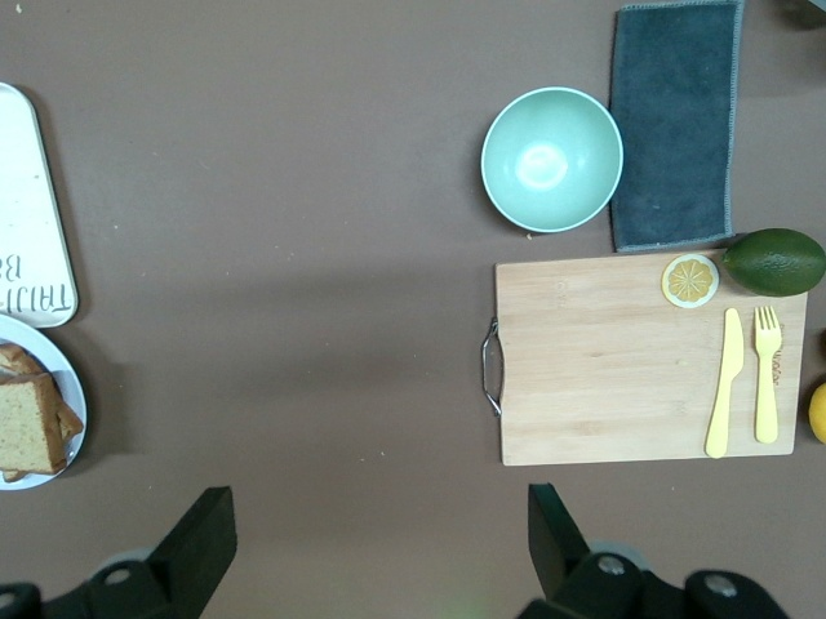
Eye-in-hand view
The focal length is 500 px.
[request] Is the lemon slice at (689, 276) small enough across to fit a 0.03 m opening? (Y/N)
[reply] N
